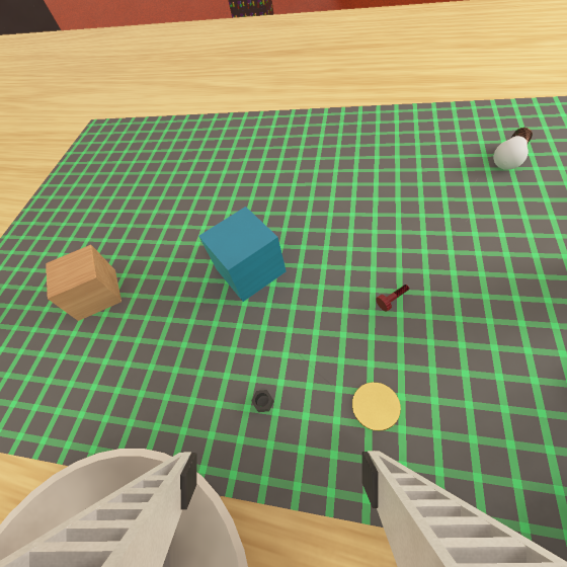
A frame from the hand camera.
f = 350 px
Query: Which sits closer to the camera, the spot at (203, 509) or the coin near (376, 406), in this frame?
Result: The spot at (203, 509).
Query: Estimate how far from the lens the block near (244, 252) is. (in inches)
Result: Approximately 7.6 inches.
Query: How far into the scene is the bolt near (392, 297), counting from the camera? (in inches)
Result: Approximately 7.7 inches.
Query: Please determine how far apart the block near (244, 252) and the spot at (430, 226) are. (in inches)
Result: Approximately 4.9 inches.
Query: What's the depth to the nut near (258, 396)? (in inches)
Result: Approximately 7.1 inches.
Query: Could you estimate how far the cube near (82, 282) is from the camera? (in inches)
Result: Approximately 8.0 inches.
